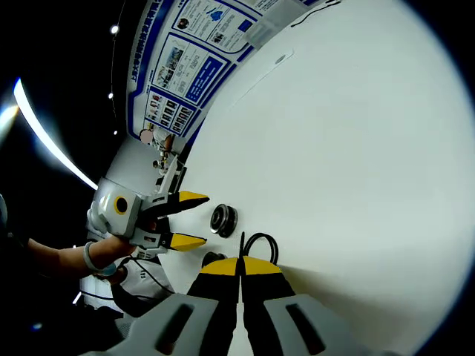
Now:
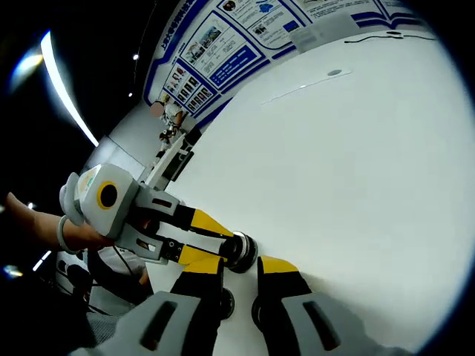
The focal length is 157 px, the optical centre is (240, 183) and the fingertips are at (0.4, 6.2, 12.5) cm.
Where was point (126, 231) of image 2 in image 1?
[136, 232]
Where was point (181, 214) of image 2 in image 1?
[171, 198]
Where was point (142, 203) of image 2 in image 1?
[146, 207]
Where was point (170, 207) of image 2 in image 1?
[164, 199]
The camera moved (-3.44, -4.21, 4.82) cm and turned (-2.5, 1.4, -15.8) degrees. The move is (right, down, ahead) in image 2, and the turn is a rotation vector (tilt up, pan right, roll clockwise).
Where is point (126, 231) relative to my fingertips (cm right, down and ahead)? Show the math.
Match in image 1: (136, 232)
Lens distortion: too large to triangulate
Estimated depth ≈ 13.4 cm
Right of the camera ≈ -12.5 cm
Down from the camera ≈ 5.3 cm
Offset = (right, down, depth) - fingertips = (-12.5, 5.3, 13.4) - (0.4, 6.2, 12.5) = (-12.9, -0.9, 0.9) cm
Is that point where the fingertips would close? no
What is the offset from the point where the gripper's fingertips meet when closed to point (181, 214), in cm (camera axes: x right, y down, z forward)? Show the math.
Match in image 1: (171, 198)
Lens distortion: too large to triangulate
Estimated depth ≈ 15.7 cm
Right of the camera ≈ -6.3 cm
Down from the camera ≈ 3.4 cm
Offset = (right, down, depth) - fingertips = (-6.3, 3.4, 15.7) - (0.4, 6.2, 12.5) = (-6.7, -2.8, 3.2) cm
Is that point where the fingertips would close? no
